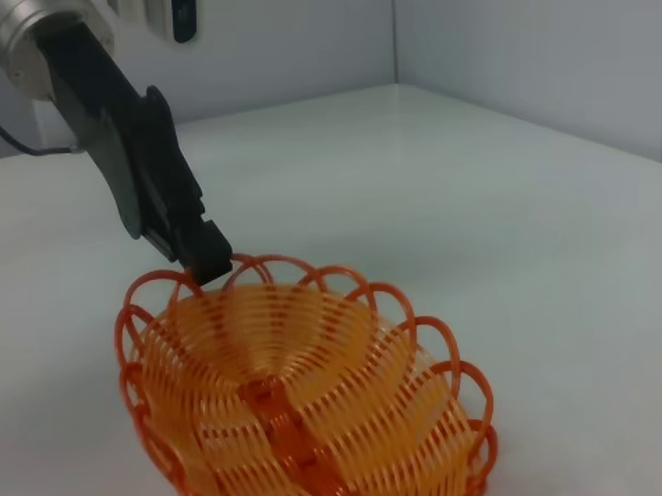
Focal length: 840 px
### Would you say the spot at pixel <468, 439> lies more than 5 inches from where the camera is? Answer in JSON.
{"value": true}

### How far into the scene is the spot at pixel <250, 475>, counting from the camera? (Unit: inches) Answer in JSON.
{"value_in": 13.1}

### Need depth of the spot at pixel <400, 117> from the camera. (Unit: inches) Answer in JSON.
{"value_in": 33.4}

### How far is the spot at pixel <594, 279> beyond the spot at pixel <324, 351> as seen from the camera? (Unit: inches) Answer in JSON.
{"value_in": 3.6}

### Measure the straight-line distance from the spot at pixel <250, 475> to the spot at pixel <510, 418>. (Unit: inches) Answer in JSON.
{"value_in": 4.5}

